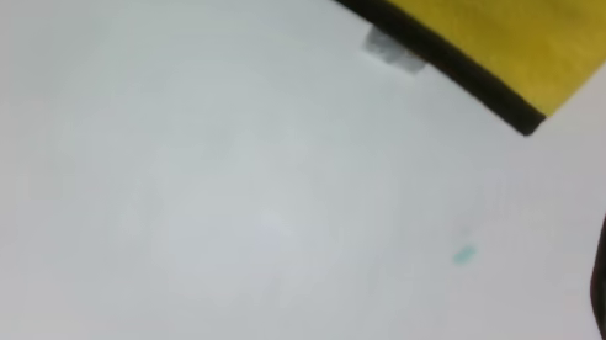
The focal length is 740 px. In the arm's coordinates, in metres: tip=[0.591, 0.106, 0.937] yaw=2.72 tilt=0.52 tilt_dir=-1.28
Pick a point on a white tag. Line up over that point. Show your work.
White tag: at (392, 49)
Spot straight below the gripper: (427, 143)
Error right in the image ≈ -0.013 m
Error up in the image ≈ 0.039 m
Image right, in the arm's axes = (cos(yaw), sin(yaw)) = (cos(2.72), sin(2.72)) = (-0.912, 0.409)
Image up, in the arm's axes = (-sin(yaw), cos(yaw)) = (-0.409, -0.912)
Move = error right × image right + error up × image up = -0.013 × (-0.912, 0.409) + 0.039 × (-0.409, -0.912) = (-0.004, -0.041) m
Target = tip + move = (0.591, 0.106) + (-0.004, -0.041) = (0.587, 0.065) m
Distance to move = √((-0.004)² + (-0.041)²) = 0.041 m
Lined up to begin with (within 0.02 m)? 0.041 ≥ 0.02, so no
